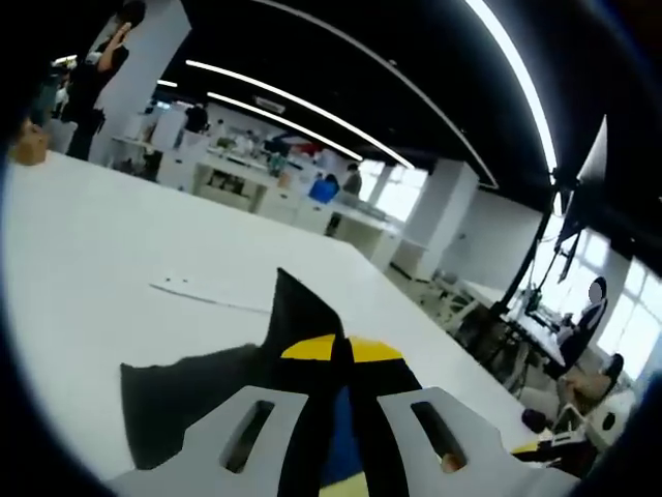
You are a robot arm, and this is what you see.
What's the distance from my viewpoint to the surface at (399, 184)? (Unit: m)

5.41 metres

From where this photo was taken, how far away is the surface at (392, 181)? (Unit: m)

5.60 metres

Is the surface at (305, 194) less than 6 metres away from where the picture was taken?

yes

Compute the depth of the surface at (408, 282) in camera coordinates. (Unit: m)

3.65 metres

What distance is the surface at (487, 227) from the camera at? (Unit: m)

3.87 metres

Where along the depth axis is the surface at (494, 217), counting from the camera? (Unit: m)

3.78 metres

